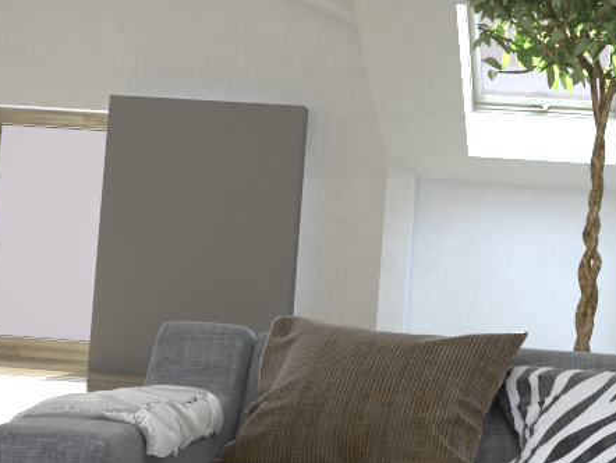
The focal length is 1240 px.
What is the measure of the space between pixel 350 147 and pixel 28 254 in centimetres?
296

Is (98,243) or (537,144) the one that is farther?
(98,243)

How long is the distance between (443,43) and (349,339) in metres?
5.27

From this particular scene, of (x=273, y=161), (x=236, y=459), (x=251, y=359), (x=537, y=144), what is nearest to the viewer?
(x=236, y=459)

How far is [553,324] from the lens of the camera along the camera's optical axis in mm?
9004

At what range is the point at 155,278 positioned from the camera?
33.4 feet

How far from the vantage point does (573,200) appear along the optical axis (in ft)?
29.6

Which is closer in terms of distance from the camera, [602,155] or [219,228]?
[602,155]

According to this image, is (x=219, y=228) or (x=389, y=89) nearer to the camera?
(x=389, y=89)

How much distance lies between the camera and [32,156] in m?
11.0

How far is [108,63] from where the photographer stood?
35.1ft

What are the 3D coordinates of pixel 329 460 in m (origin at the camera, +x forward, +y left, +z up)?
(2.36, -0.04, -0.44)

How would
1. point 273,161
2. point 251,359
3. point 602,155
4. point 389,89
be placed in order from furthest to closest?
point 273,161, point 389,89, point 602,155, point 251,359

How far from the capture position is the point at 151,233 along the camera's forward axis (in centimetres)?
1020

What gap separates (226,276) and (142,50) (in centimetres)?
210

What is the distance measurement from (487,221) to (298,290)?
1879 mm

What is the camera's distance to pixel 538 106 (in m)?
8.73

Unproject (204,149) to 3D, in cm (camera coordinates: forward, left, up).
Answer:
(1016, 82, 66)

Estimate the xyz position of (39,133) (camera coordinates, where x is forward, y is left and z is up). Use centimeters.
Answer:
(1100, 228, 84)

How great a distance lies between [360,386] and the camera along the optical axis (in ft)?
7.88

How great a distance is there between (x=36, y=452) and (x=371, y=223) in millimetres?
8310

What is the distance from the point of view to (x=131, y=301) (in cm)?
1020

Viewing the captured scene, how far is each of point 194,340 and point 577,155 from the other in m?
6.36
